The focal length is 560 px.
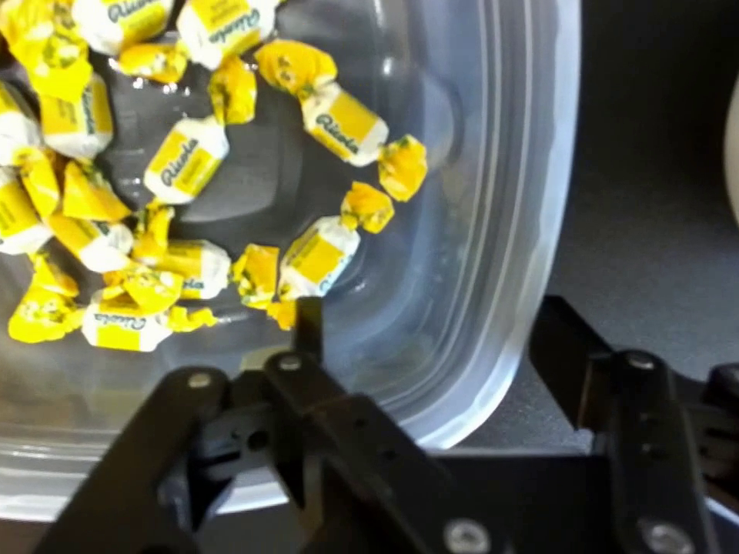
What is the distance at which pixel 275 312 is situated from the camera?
17.9 cm

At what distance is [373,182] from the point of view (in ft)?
0.579

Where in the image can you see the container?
(489, 231)

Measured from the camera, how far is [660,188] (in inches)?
7.75

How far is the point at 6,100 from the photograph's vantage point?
147mm

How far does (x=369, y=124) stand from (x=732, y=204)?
0.121m

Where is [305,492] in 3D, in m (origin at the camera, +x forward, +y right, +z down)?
(0.107, -0.012, 0.041)

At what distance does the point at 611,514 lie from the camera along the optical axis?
0.274 feet

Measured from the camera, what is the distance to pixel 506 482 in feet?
0.300

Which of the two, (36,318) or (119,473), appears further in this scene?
(36,318)

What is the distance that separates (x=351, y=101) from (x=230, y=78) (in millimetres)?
35

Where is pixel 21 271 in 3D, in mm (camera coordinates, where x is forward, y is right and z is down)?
(170, -109, -2)

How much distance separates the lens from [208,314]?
0.586 ft

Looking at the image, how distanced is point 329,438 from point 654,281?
6.22 inches

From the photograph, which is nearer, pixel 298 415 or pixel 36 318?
pixel 298 415

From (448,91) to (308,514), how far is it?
4.63 inches

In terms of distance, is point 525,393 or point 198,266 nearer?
point 198,266

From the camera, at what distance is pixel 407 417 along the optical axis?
0.531 feet
